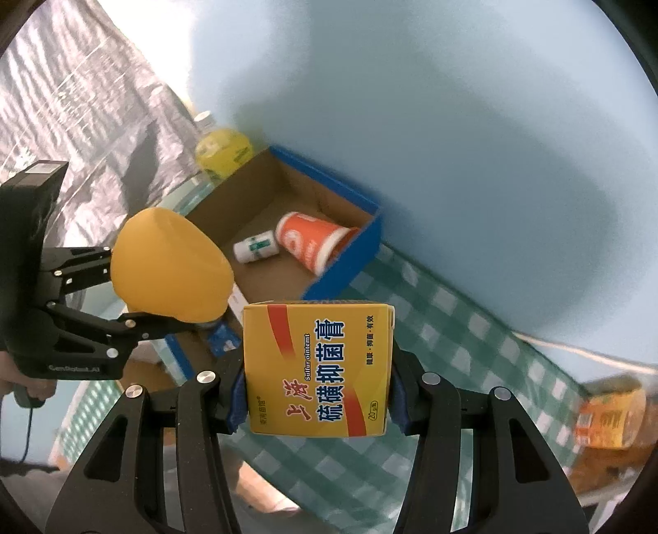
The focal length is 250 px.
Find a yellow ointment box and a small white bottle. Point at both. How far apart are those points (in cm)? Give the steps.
Yellow ointment box: at (316, 369), depth ≈ 8.4 cm
Small white bottle: at (255, 246), depth ≈ 38.8 cm
Difference in the image plane ≈ 13.4 cm
Depth difference = 38.8 - 8.4 = 30.4 cm
Total distance = √(difference in the image plane² + depth difference²) = √(13.4² + 30.4²) = 33.2 cm
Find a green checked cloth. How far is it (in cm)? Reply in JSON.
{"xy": [452, 353], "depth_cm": 34.3}
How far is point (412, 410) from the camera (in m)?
0.067
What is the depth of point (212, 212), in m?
0.372
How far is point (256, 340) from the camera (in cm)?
8.5
